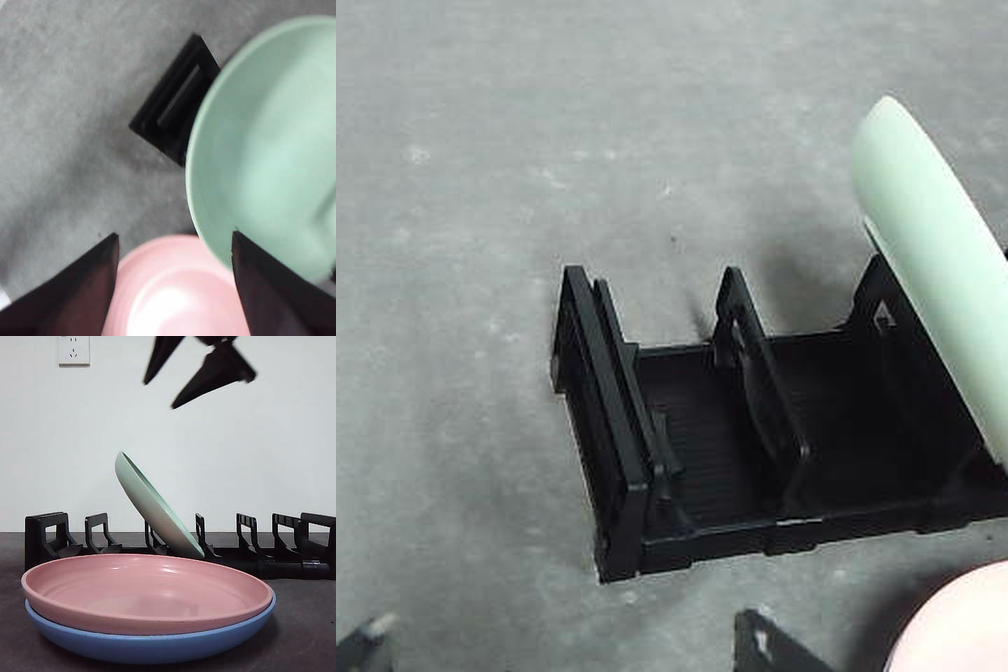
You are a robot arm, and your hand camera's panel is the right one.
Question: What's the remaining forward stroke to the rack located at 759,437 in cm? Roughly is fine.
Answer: 27 cm

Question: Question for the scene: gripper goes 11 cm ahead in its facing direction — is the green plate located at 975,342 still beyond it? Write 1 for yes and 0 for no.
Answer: 1

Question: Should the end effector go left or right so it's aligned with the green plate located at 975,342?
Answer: right

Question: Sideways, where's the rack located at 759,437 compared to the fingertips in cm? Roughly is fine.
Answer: right 9 cm

